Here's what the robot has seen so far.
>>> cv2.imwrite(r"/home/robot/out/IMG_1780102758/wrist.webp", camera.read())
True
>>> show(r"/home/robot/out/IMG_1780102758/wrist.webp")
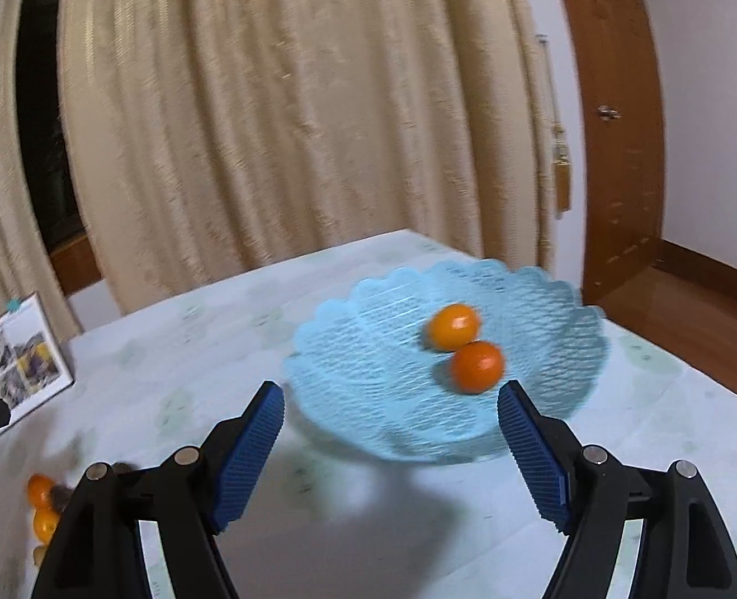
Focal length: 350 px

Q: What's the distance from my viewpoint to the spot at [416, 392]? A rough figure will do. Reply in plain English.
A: The camera sees the spot at [416, 392] at a depth of 245 mm.
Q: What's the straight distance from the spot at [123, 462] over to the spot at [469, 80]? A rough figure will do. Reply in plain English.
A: From the spot at [123, 462] to the spot at [469, 80] it is 1000 mm.
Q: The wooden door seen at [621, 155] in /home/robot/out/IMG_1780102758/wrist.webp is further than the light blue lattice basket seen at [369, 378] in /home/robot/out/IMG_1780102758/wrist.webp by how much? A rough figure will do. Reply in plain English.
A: The difference in camera distance, the wooden door seen at [621, 155] in /home/robot/out/IMG_1780102758/wrist.webp minus the light blue lattice basket seen at [369, 378] in /home/robot/out/IMG_1780102758/wrist.webp, is 948 mm.
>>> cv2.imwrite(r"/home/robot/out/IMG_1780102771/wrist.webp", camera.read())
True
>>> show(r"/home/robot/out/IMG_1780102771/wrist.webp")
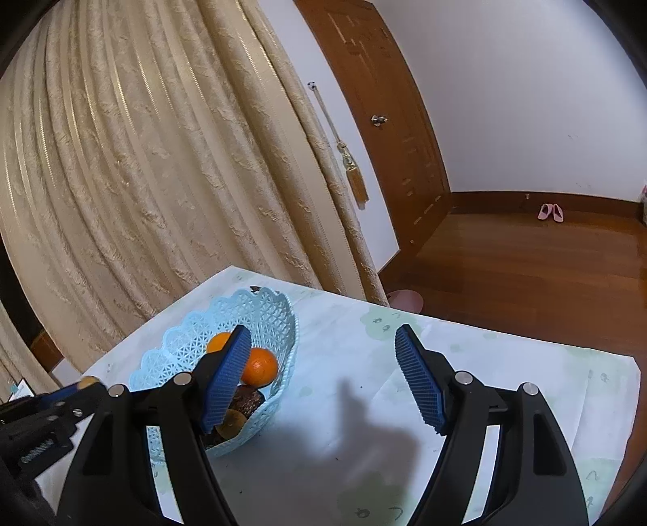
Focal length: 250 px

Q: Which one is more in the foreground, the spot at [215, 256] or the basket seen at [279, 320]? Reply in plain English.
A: Of the spot at [215, 256] and the basket seen at [279, 320], the one in front from the camera's view is the basket seen at [279, 320].
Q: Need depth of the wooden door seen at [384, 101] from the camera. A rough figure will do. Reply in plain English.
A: In this image, the depth of the wooden door seen at [384, 101] is roughly 1353 mm.
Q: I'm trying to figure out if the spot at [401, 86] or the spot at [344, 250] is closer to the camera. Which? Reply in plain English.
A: Of the spot at [401, 86] and the spot at [344, 250], the shallower in depth is the spot at [344, 250].
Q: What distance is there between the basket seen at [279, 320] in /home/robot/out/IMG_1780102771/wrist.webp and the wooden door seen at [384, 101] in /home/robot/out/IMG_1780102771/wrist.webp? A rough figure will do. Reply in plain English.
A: Straight-line distance, the basket seen at [279, 320] in /home/robot/out/IMG_1780102771/wrist.webp to the wooden door seen at [384, 101] in /home/robot/out/IMG_1780102771/wrist.webp: 1659 mm.
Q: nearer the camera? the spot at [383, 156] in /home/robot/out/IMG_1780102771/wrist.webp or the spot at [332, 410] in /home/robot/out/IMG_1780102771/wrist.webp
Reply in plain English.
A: Weighing the spot at [383, 156] in /home/robot/out/IMG_1780102771/wrist.webp against the spot at [332, 410] in /home/robot/out/IMG_1780102771/wrist.webp for camera distance, the nearer is the spot at [332, 410] in /home/robot/out/IMG_1780102771/wrist.webp.
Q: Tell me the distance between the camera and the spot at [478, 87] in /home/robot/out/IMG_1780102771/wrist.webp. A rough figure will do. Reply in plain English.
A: The distance between the camera and the spot at [478, 87] in /home/robot/out/IMG_1780102771/wrist.webp comes out to 1273 mm.
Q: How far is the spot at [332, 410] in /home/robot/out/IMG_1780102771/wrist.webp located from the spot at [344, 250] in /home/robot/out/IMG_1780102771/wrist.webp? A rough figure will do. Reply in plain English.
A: distance from the spot at [332, 410] in /home/robot/out/IMG_1780102771/wrist.webp to the spot at [344, 250] in /home/robot/out/IMG_1780102771/wrist.webp is roughly 839 mm
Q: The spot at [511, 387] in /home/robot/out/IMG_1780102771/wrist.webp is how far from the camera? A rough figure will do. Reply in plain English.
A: The z-distance from the camera to the spot at [511, 387] in /home/robot/out/IMG_1780102771/wrist.webp is 112 mm.
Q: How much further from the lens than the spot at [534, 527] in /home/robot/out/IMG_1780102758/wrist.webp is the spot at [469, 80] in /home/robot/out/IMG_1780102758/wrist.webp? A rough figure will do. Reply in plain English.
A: Along the depth axis, the spot at [469, 80] in /home/robot/out/IMG_1780102758/wrist.webp lies beyond the spot at [534, 527] in /home/robot/out/IMG_1780102758/wrist.webp by 603 mm.
